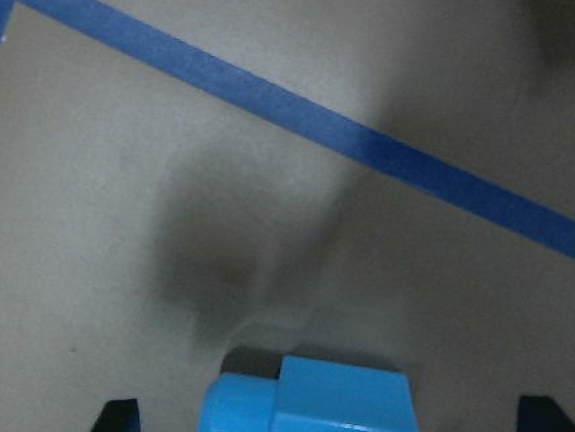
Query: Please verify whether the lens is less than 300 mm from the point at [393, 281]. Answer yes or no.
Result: yes
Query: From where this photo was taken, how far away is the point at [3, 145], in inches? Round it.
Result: The point at [3, 145] sits about 7 in away.
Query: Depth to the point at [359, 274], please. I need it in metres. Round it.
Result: Looks like 0.17 m.
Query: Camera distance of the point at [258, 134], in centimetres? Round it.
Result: Estimated at 16 cm.
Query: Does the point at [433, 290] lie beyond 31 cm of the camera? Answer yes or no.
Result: no
